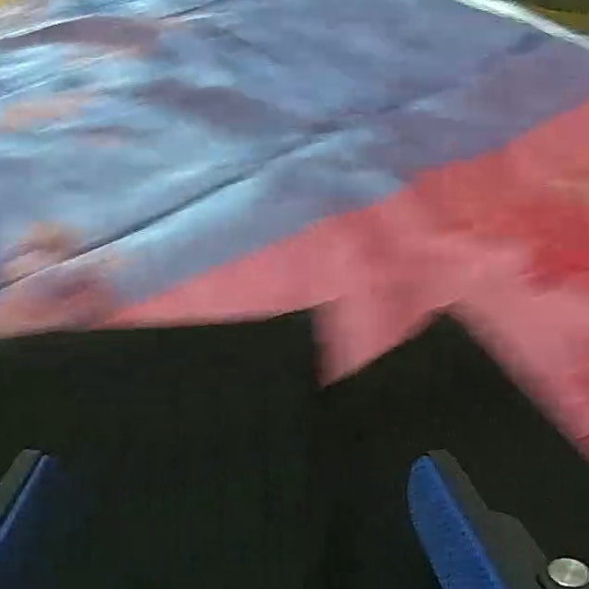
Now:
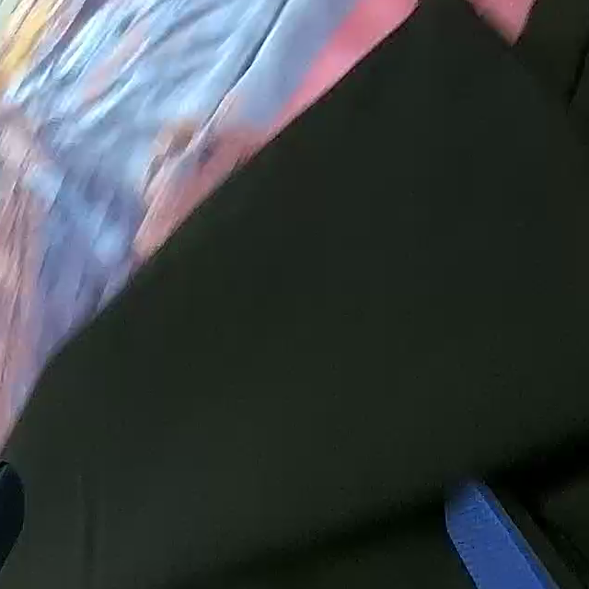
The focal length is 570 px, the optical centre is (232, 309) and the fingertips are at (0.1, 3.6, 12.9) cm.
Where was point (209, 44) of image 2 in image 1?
[124, 175]
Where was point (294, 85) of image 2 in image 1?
[167, 287]
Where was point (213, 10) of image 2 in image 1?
[147, 145]
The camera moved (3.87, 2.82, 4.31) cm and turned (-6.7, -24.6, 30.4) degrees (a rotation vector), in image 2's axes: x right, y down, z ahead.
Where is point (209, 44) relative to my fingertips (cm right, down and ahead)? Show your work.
Same point in image 1: (124, 175)
Lens distortion: noticeable, but triangulation still works here
Without the rotation = (124, 175) rotated by (6.7, 24.6, -30.4) degrees = (289, 118)
Shift in x = 289 - 209 = 80 px
Pixels from centre = 289 - 232 = 57 px
Depth = (focal length * move right - pixels from centre * move ahead) / shift = (570 * 3.87 - 57 * 4.31) / 80 = (2205.9 - 245.67) / 80 = 1960.23 / 80 = 24.5 cm
Right of the camera ≈ -1.1 cm
Down from the camera ≈ -12.4 cm
From the fingertips = (right, down, depth) - fingertips = (-1.1, -12.4, 24.5) - (0.1, 3.6, 12.9) = (-1.2, -16.0, 11.6) cm
Is that point where the fingertips would close? no
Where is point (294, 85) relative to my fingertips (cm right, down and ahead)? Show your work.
Same point in image 1: (167, 287)
Lens distortion: too large to triangulate
Depth by eye ≈ 18.3 cm
Right of the camera ≈ 2.1 cm
Down from the camera ≈ -7.7 cm
From the fingertips = (right, down, depth) - fingertips = (2.1, -7.7, 18.3) - (0.1, 3.6, 12.9) = (2.0, -11.3, 5.4) cm
Is that point where the fingertips would close? no
